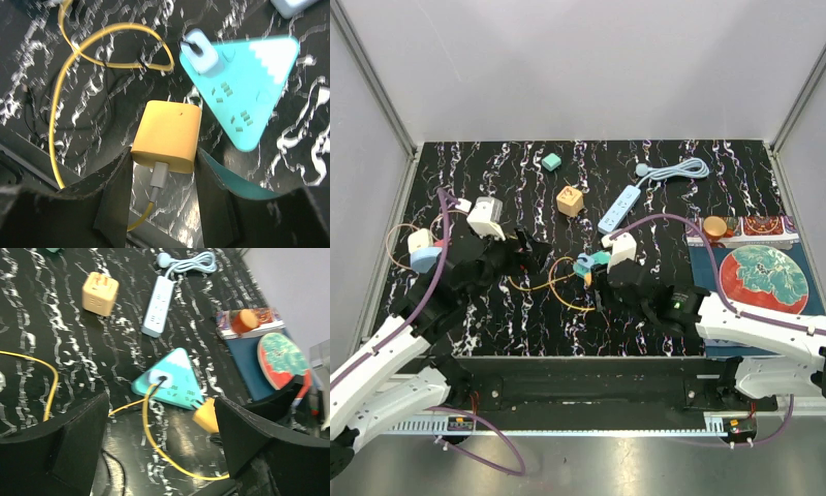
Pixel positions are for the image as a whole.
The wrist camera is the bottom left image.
In the gripper's forward direction, the gap from the tips to the teal block at column 170, row 383 measures 13.7 cm.
From the fingertips, the distance to the plug at column 206, row 414 comes to 15.0 cm.
The side-to-side move that centers the gripper on the teal block at column 170, row 383 is 0.9 cm to the right.
